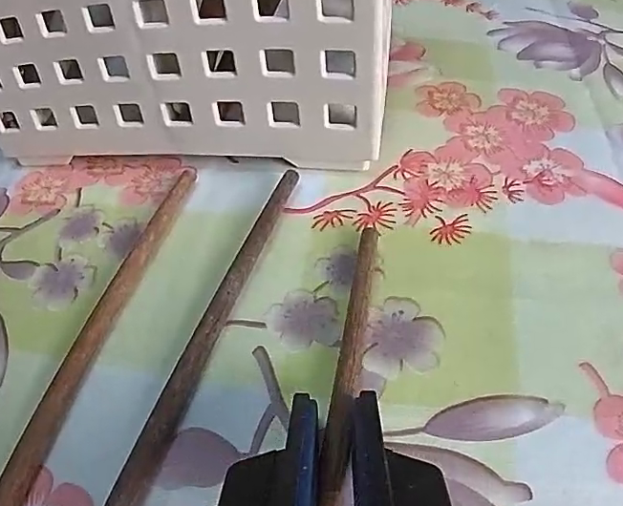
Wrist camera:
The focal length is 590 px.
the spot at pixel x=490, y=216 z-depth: 17 cm
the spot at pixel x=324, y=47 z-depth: 15 cm
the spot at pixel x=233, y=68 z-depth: 16 cm
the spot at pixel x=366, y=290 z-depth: 16 cm
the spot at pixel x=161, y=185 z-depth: 19 cm
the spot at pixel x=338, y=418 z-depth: 13 cm
